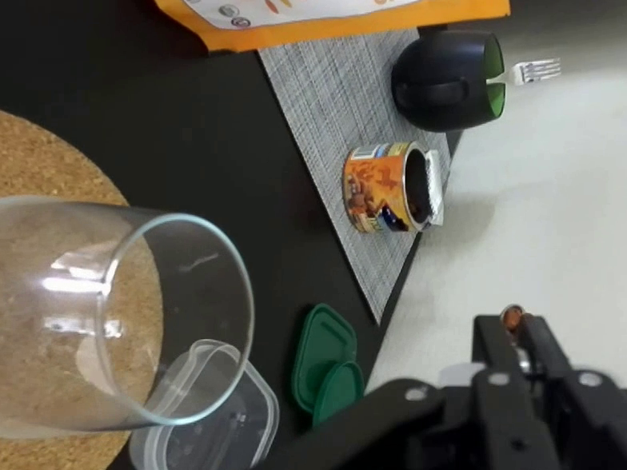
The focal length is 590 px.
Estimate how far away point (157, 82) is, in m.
0.334
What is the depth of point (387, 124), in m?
0.629
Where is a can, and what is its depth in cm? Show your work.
Location: (387, 205)
Edges: (385, 143), (388, 229)
Span in the image = sqrt((388 - 385)**2 + (229 - 143)**2) = 86 px
Physical span ~ 7.7 cm
Distance = focal length * physical span / span in the image = 590 * 7.7 / 86 = 52.8 cm
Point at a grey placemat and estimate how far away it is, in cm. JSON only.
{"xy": [327, 73], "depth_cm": 51.1}
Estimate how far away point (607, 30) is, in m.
0.984
